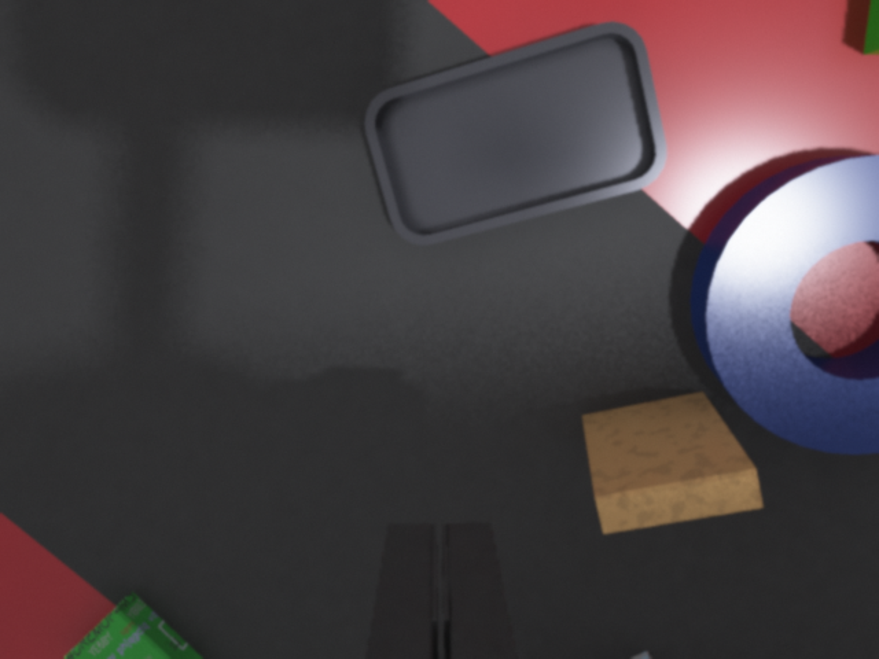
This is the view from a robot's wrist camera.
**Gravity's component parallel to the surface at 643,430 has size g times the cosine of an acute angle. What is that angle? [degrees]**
0 degrees.

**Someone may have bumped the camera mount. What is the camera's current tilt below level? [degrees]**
75 degrees.

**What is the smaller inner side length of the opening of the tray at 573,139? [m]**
0.034 m.

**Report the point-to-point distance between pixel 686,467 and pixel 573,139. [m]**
0.082 m.

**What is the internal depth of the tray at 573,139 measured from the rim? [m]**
0.008 m.

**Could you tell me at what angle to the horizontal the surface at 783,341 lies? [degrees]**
0 degrees.

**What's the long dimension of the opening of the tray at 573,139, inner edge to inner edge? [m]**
0.063 m.

